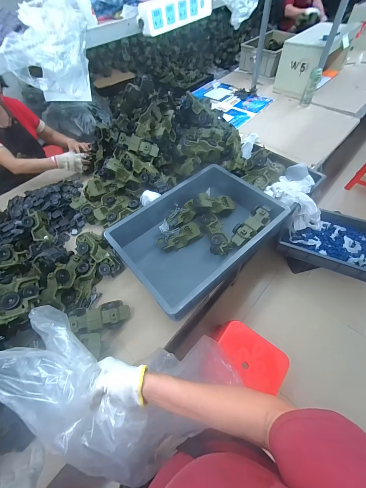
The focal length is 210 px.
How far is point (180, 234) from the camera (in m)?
0.83
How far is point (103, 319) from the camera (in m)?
0.64
